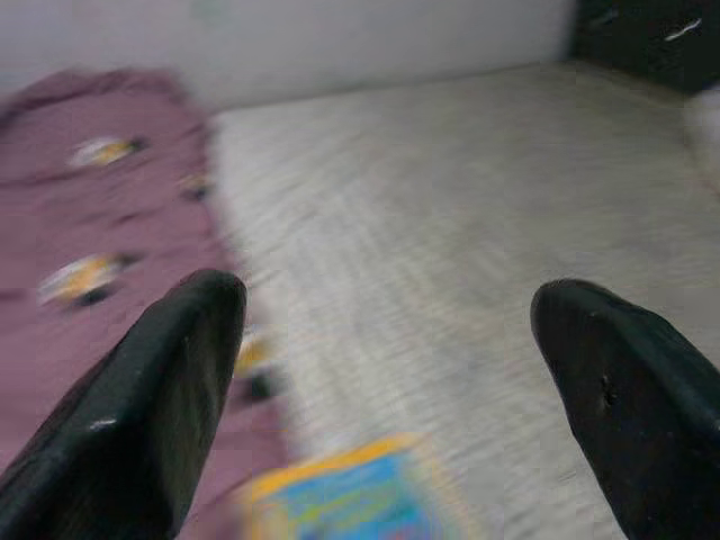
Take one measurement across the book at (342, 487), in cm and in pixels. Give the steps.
Physical size ≈ 18.1 cm
Endpoints: (245, 487), (448, 487)
Apparent size = 448 − 245 = 203 px
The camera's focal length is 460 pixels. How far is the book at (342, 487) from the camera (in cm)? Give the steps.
Depth = focal length × physical size / apparent size = 460 × 18.1 / 203 = 41.0 cm
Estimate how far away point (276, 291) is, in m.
0.65
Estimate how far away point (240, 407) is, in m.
0.47
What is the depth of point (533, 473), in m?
0.42
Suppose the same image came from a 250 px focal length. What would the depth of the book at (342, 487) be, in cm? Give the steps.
Depth = focal length × physical size / apparent size = 250 × 18.1 / 203 = 22.3 cm
